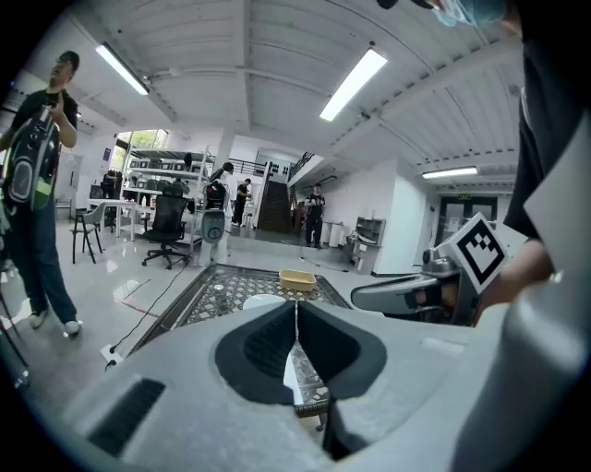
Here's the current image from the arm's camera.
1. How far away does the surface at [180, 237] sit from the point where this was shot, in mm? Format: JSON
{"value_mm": 1689}
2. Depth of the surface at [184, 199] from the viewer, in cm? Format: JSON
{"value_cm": 188.9}
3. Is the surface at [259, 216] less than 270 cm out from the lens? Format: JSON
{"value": false}
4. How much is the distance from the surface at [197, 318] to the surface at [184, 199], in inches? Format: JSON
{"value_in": 92.2}
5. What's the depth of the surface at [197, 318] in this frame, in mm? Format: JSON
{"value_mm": 303}
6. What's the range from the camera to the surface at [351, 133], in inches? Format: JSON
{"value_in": 91.3}
